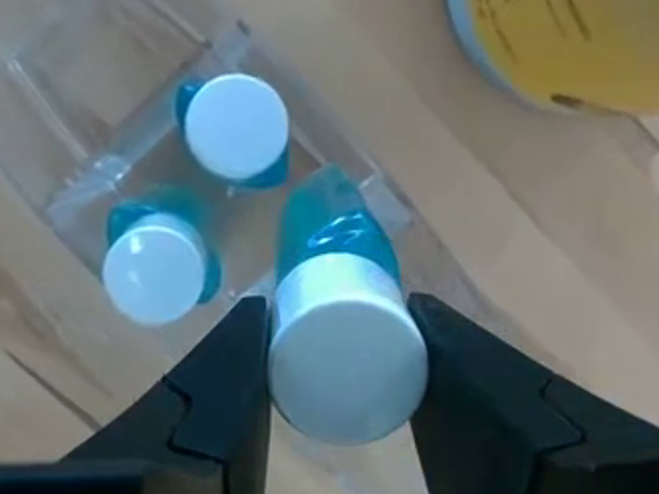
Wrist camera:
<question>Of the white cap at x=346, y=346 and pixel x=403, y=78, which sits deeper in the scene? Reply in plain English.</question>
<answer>Pixel x=403, y=78 is farther.</answer>
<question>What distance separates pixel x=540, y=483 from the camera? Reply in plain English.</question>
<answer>It's roughly 2.5 inches from the lens.</answer>
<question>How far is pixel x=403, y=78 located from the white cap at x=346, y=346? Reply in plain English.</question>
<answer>Best guess: 6.6 inches.</answer>
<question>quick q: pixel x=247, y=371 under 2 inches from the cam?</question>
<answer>no</answer>
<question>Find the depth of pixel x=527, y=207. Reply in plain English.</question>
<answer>Pixel x=527, y=207 sits about 9.9 inches away.</answer>
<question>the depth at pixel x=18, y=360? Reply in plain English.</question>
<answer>About 9.1 inches from the camera.</answer>
